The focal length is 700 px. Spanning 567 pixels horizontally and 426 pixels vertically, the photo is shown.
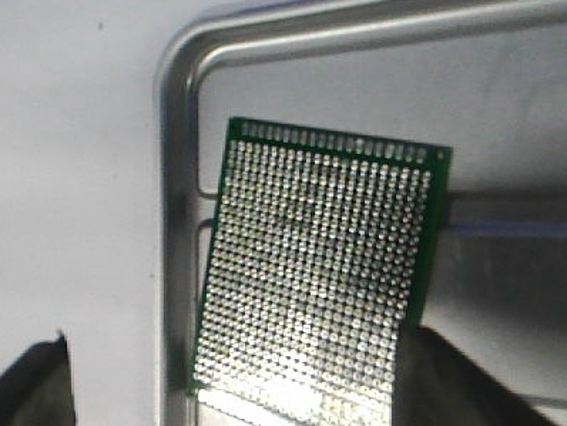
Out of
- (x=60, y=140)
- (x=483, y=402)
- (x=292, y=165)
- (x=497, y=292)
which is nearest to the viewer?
(x=483, y=402)

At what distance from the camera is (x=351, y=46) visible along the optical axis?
0.17 m

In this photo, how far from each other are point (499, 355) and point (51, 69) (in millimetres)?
161

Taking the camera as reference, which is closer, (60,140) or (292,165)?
(292,165)

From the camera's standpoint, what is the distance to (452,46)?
163 millimetres

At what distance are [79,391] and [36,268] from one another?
0.04 meters

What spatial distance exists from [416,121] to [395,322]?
0.156 feet

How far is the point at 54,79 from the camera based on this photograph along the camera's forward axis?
0.23 m

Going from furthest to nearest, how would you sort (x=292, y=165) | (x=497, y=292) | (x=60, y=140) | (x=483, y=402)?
(x=60, y=140)
(x=292, y=165)
(x=497, y=292)
(x=483, y=402)

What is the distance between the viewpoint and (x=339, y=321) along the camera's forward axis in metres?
0.18

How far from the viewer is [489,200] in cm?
16.0

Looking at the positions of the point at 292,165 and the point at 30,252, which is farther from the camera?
the point at 30,252

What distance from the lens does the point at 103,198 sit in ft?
0.71

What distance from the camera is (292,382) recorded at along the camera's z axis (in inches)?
7.21

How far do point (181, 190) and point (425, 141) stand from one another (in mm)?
70

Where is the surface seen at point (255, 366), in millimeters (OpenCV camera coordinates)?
(-8, 41, 188)

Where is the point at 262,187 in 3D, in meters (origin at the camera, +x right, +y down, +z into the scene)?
(-0.005, -0.007, 0.186)

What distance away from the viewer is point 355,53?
174 millimetres

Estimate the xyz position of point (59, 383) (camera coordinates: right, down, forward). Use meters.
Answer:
(-0.034, 0.026, 0.104)

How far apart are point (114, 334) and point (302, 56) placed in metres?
0.10

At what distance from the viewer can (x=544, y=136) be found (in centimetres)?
15.5

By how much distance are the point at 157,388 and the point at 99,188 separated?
0.07m

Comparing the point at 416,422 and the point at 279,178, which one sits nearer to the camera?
the point at 416,422
